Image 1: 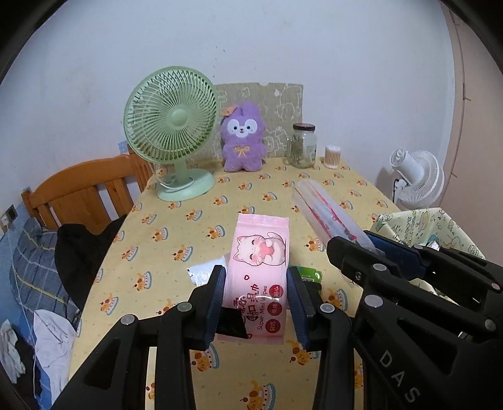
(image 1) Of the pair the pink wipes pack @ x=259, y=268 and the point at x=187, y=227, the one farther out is the point at x=187, y=227.
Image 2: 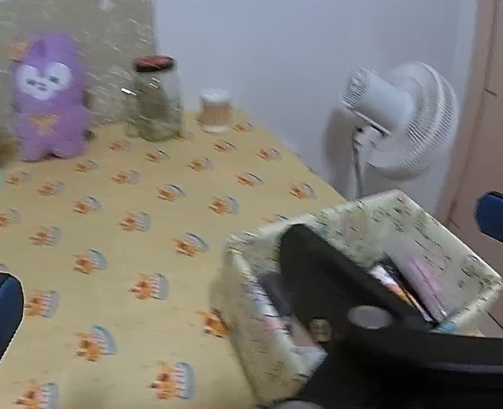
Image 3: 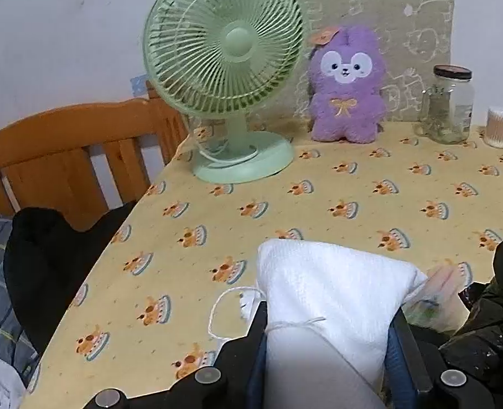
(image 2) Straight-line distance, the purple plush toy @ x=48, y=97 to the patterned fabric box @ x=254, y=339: 50.9 cm.
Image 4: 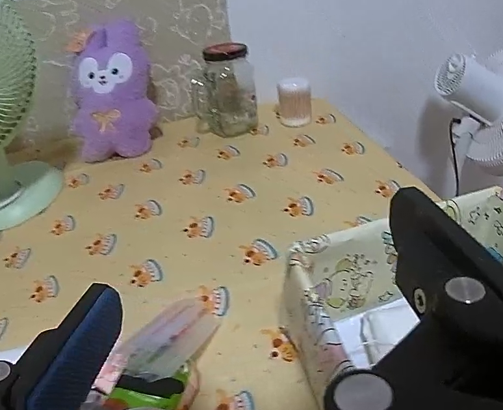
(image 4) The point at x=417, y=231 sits 8.9 cm from the camera.
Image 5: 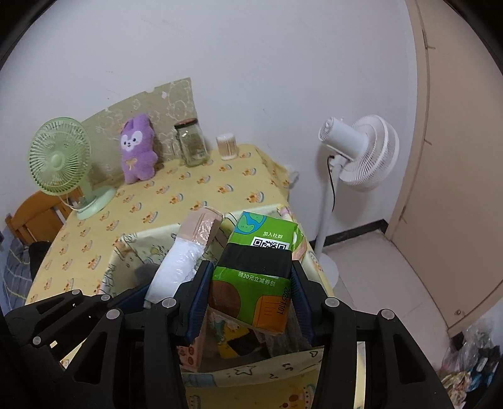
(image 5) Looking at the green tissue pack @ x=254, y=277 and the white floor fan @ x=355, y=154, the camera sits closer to the green tissue pack.
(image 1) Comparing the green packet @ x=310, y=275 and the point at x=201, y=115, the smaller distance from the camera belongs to the green packet @ x=310, y=275.
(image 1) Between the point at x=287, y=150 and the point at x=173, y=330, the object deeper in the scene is the point at x=287, y=150.
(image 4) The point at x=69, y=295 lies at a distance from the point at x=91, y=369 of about 32.0 cm.
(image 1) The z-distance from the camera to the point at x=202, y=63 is 45.2 cm.
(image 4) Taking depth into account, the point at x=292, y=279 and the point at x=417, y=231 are 16.8 cm apart.
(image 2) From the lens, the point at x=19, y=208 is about 47.1 cm away.
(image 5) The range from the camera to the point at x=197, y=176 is 50.1 cm.
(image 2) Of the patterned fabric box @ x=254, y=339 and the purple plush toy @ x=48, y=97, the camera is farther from the purple plush toy.
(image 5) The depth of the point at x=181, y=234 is 14.0 cm.
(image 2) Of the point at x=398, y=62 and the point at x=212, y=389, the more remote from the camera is the point at x=398, y=62.
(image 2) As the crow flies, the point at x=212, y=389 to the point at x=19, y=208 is 37.6 cm.
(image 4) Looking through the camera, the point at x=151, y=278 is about 39.1 cm away.
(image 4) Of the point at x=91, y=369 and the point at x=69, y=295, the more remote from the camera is the point at x=69, y=295.
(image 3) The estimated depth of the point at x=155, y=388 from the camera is 24.6 cm.
